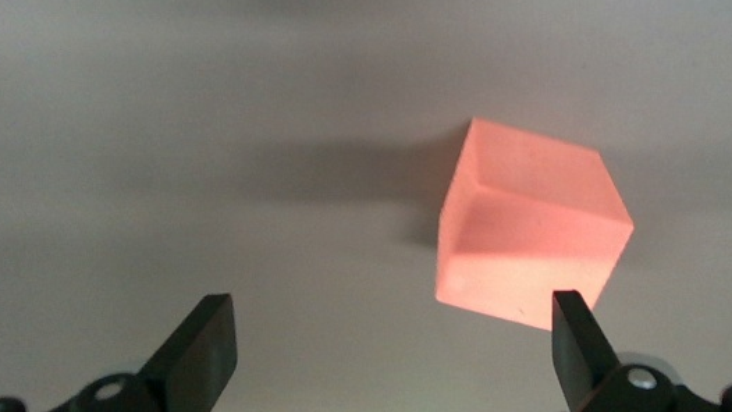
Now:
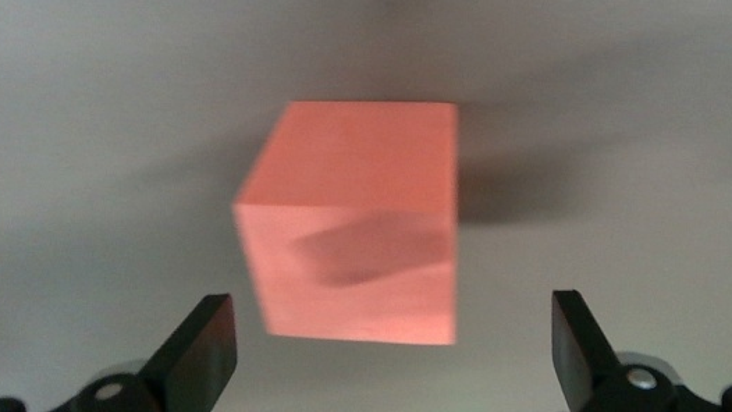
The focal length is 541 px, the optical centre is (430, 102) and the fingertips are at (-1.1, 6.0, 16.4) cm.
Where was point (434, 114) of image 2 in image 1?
[589, 157]
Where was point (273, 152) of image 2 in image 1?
[477, 152]
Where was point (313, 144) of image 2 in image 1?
[507, 154]
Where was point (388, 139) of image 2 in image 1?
[563, 166]
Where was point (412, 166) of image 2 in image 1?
[589, 190]
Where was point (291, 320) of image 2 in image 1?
[460, 290]
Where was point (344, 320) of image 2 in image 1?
[508, 298]
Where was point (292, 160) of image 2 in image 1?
[496, 162]
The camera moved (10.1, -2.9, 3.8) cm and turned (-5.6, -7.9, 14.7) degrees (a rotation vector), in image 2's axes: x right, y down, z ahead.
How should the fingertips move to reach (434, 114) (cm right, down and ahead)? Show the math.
Match in image 1: (589, 157)
Lens distortion: small
Without the rotation = (589, 157) rotated by (5.6, 7.9, -14.7) degrees = (675, 52)
Parallax in x = 675 - 434 = 241 px
Pixels from centre = 675 - 430 = 245 px
Depth = (focal length * move right - pixels from centre * move ahead) / parallax = (541 * 10.1 - 245 * 3.8) / 241 = (5464.1 - 931) / 241 = 4533.1 / 241 = 18.8 cm
Right of the camera = (x - centre x) * depth / focal length = (434 - 430) * 18.8 / 541 = 0.1 cm
Down from the camera = (y - centre y) * depth / focal length = (114 - 102) * 18.8 / 541 = 0.4 cm
From the fingertips = (right, down, depth) - fingertips = (0.1, 0.4, 18.8) - (-1.1, 6.0, 16.4) = (1.2, -5.6, 2.4) cm
Between the fingers? no
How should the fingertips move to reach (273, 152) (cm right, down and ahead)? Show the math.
Match in image 1: (477, 152)
Lens distortion: small
Without the rotation = (477, 152) rotated by (5.6, 7.9, -14.7) degrees = (557, 77)
Parallax in x = 557 - 273 = 284 px
Pixels from centre = 557 - 430 = 127 px
Depth = (focal length * move right - pixels from centre * move ahead) / parallax = (541 * 10.1 - 127 * 3.8) / 284 = (5464.1 - 482.6) / 284 = 4981.5 / 284 = 17.5 cm
Right of the camera = (x - centre x) * depth / focal length = (273 - 430) * 17.5 / 541 = -5.1 cm
Down from the camera = (y - centre y) * depth / focal length = (152 - 102) * 17.5 / 541 = 1.6 cm
From the fingertips = (right, down, depth) - fingertips = (-5.1, 1.6, 17.5) - (-1.1, 6.0, 16.4) = (-4.0, -4.4, 1.1) cm
Between the fingers? no
